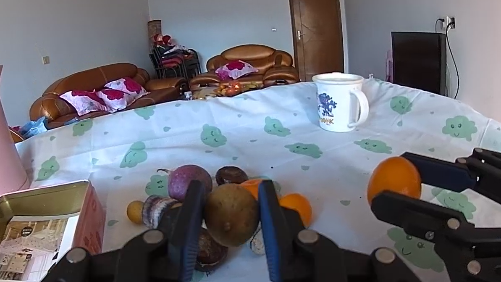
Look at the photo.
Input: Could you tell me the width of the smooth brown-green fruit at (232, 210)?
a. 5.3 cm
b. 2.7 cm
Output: b. 2.7 cm
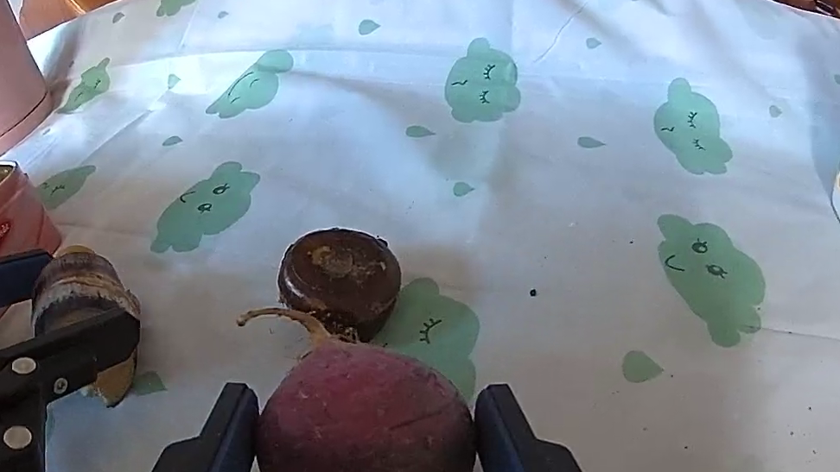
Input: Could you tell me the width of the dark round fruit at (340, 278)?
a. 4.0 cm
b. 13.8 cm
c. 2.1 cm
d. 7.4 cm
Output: a. 4.0 cm
